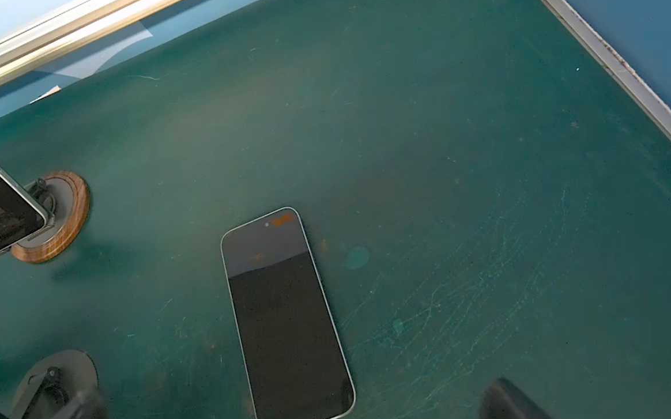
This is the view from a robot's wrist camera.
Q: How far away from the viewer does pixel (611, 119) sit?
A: ~317 mm
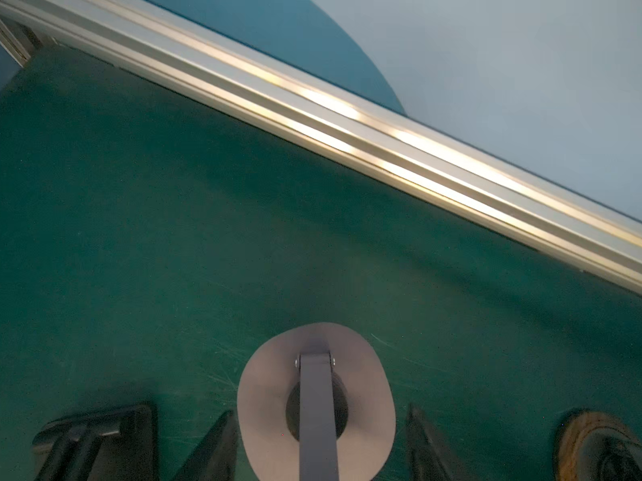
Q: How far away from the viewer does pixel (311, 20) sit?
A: ~184 mm
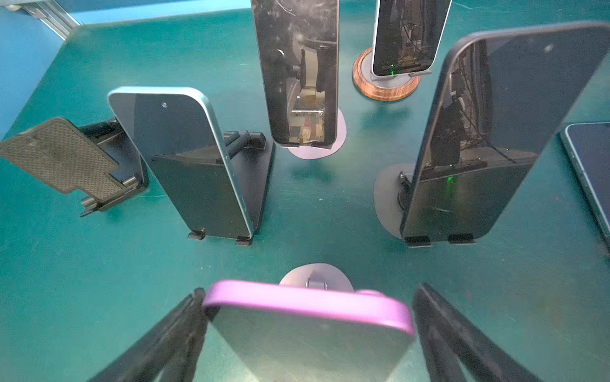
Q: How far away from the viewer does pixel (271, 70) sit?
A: ~195 mm
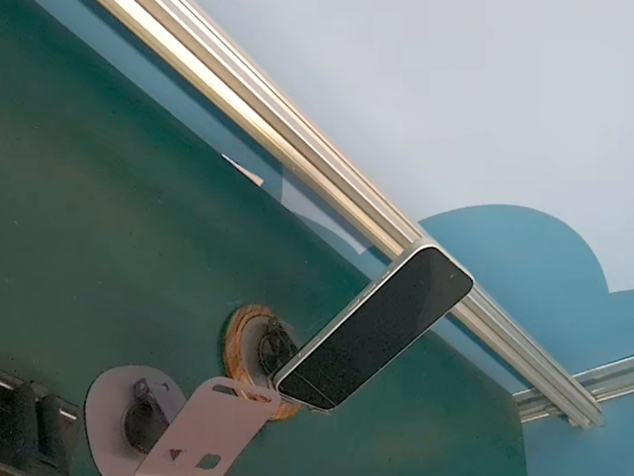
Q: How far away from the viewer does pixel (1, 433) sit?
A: ~287 mm
